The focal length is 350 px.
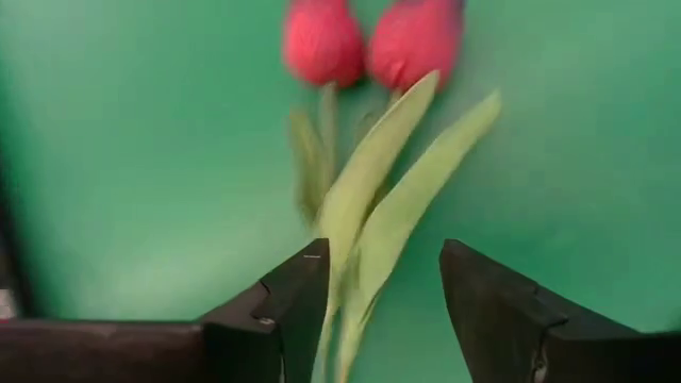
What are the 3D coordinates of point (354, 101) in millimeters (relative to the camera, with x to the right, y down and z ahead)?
(5, -45, 164)

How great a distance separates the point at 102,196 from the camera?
208 millimetres

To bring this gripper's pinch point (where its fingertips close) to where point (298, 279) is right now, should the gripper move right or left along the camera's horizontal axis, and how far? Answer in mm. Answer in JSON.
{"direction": "left", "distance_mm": 20}

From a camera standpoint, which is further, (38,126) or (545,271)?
(38,126)

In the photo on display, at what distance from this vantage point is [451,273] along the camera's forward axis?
88 millimetres

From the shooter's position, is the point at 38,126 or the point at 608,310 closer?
the point at 608,310

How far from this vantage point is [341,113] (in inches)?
6.54

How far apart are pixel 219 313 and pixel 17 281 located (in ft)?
0.768

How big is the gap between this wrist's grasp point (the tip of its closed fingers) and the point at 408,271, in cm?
5.6

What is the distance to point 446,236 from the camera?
6.11 inches

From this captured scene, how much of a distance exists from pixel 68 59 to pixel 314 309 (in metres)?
0.243

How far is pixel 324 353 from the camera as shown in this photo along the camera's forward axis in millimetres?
163

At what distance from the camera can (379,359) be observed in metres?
0.161

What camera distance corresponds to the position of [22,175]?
22.1 cm

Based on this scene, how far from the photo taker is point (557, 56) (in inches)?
5.74

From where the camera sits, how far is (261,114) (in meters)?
0.180

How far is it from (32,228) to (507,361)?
27.5 cm

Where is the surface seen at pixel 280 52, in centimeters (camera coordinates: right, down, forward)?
(-3.3, -7.4, 17.8)

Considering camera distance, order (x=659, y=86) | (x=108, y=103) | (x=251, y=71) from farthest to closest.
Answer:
(x=108, y=103)
(x=251, y=71)
(x=659, y=86)

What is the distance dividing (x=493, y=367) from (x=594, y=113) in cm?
12.4

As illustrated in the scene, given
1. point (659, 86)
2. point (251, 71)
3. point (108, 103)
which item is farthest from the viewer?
point (108, 103)

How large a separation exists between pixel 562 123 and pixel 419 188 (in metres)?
0.066

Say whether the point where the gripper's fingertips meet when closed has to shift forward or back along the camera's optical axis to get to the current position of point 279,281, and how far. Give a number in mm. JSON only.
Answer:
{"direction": "back", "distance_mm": 36}

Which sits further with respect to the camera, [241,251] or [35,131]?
[35,131]

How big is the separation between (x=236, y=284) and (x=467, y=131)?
0.449ft

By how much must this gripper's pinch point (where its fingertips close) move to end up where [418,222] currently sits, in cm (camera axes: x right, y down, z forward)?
(2.4, -0.6, 4.8)

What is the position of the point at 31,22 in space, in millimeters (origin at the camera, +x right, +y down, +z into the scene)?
(-206, -114, 226)
